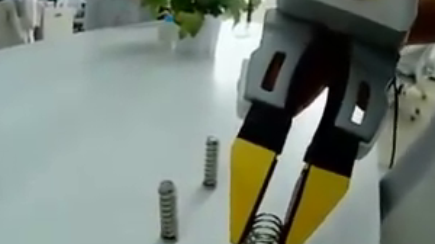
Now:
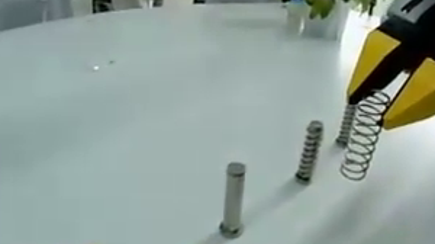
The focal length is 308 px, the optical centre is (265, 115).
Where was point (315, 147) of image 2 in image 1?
[174, 203]
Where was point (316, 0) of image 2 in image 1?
[185, 19]
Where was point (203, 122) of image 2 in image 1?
[69, 181]
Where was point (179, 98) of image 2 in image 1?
[45, 154]
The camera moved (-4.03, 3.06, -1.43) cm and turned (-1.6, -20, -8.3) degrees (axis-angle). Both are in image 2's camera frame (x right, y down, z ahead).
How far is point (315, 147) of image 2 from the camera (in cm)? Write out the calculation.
In image 1: (174, 203)
Lens distortion: too large to triangulate
Depth by eye ≈ 25.6 cm
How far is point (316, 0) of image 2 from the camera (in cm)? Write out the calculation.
In image 1: (185, 19)
Lens distortion: too large to triangulate
Depth by eye ≈ 82.5 cm
